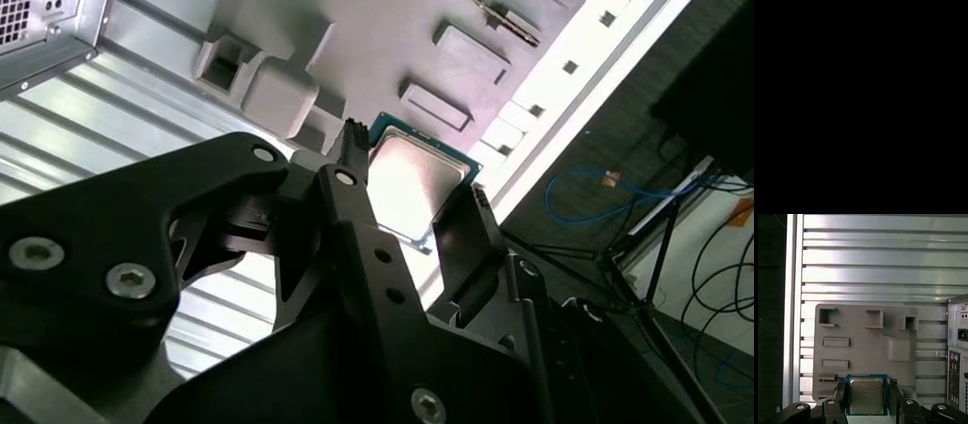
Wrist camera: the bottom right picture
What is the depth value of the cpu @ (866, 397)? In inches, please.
5.9in.
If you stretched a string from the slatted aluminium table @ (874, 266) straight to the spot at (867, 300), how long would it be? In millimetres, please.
76mm.
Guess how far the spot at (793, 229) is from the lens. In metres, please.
0.379m.
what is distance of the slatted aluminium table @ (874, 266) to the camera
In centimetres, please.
38.5cm.
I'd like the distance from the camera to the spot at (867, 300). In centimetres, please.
38.2cm.
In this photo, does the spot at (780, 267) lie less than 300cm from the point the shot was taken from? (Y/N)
Y.
